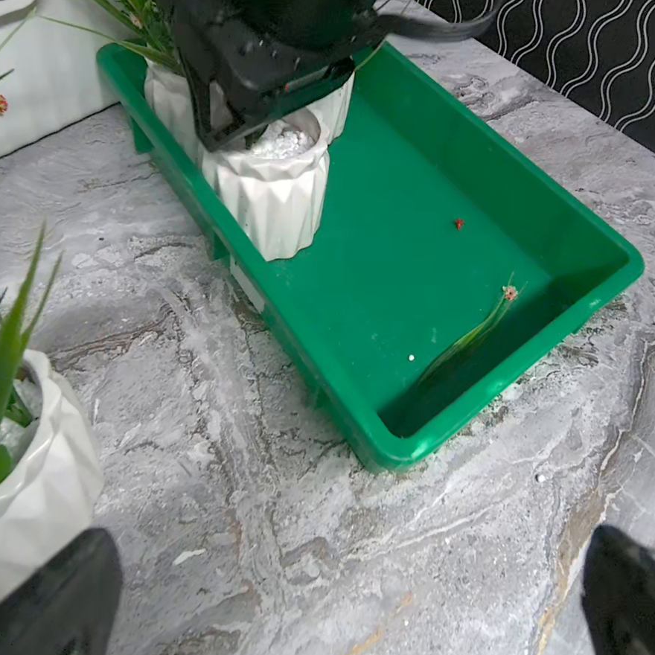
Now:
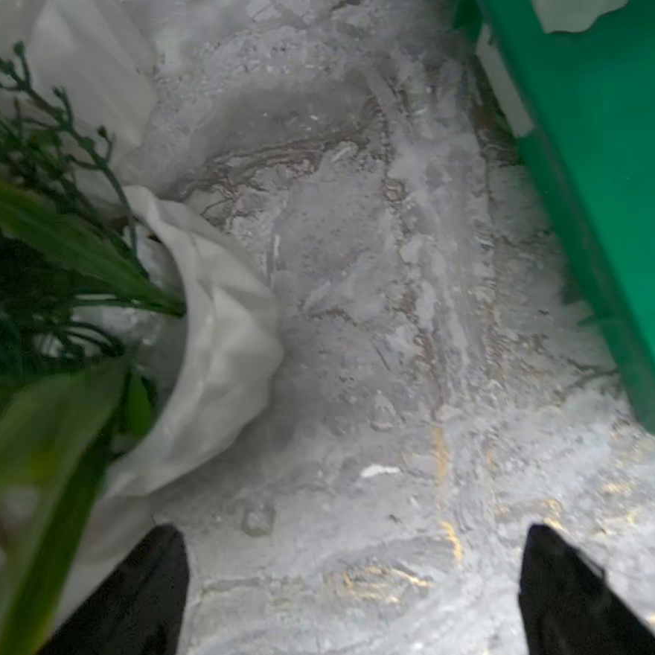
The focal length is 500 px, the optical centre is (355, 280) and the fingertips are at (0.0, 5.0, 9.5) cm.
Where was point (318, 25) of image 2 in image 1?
[125, 267]
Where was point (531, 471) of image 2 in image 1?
[302, 521]
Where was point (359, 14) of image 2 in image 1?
[154, 259]
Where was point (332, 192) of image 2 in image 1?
[140, 364]
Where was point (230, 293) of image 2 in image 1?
[70, 415]
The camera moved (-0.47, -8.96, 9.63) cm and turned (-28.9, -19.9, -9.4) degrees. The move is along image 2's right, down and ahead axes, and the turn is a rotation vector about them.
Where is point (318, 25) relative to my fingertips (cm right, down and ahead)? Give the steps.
Same point in image 1: (125, 267)
Lens distortion: small, but non-square pixels can throw off triangulation
Depth by eye ≈ 22.5 cm
Right of the camera ≈ -1.7 cm
Down from the camera ≈ -10.7 cm
Offset = (right, down, depth) - fingertips = (-1.7, -10.7, 22.5) - (0.0, 5.0, 9.5) = (-1.7, -15.7, 13.0) cm
If I closed now, would that point be between the fingertips? no
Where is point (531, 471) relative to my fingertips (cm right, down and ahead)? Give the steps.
Same point in image 1: (302, 521)
Lens distortion: small
Corrected for the turn = (302, 521) rotated by (28.9, 19.9, 9.4) degrees = (462, 256)
Shift in y = 256 - 471 = -215 px
Pixels from centre = 256 - 280 = -24 px
Depth = (focal length × move down - pixels from centre × move ahead) / shift = (500 × (-8.96) - (-24) × 9.63) / (-215) = (-4480 - (-231.12)) / (-215) = -4248.88 / (-215) = 19.8 cm
Right of the camera ≈ 7.0 cm
Down from the camera ≈ 7.1 cm
Offset = (right, down, depth) - fingertips = (7.0, 7.1, 19.8) - (0.0, 5.0, 9.5) = (7.0, 2.1, 10.3) cm
If I closed now, would that point be between the fingertips? no
